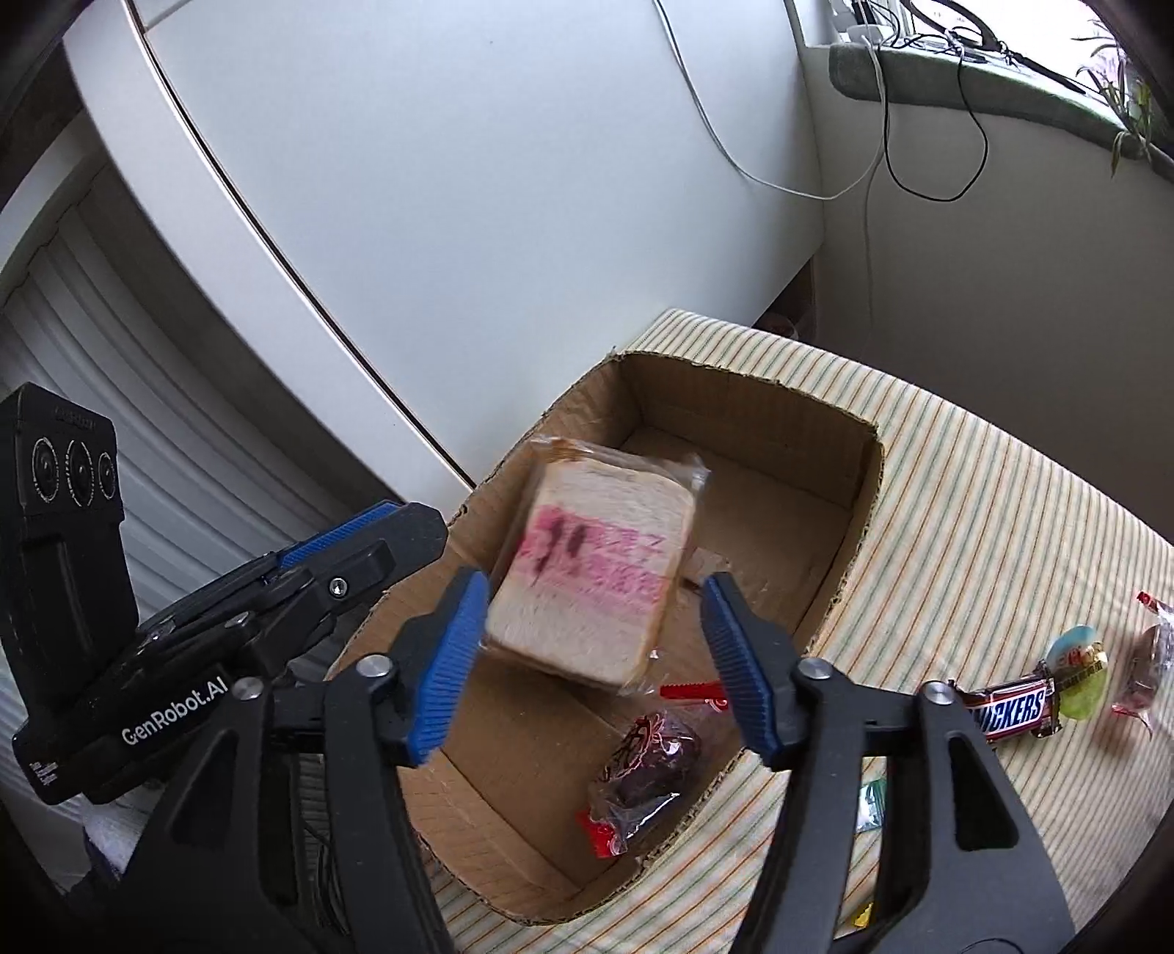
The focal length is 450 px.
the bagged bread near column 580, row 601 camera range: 19 centimeters
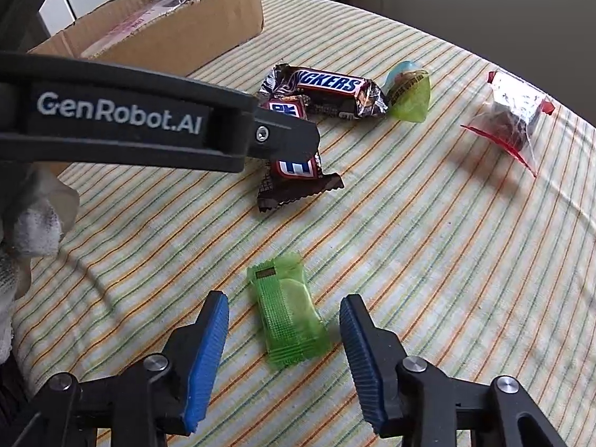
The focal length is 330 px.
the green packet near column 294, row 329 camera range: 12 centimeters
